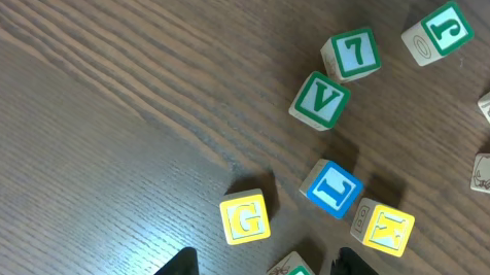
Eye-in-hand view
Give your best guess for how wide the yellow cube at pixel (x=243, y=209) is. (Unit: mm)
about 30 mm
Give your best guess for how wide the blue block at pixel (x=335, y=190) is. (Unit: mm)
about 30 mm
Give your best guess for how wide the yellow block at pixel (x=391, y=221) is. (Unit: mm)
about 29 mm
What's the distance to the blue block at pixel (x=335, y=190) from the camera position, in mm?
about 228 mm
Compute the depth of the yellow cube at pixel (x=243, y=209) in camera coordinates. (Unit: mm)
about 225 mm
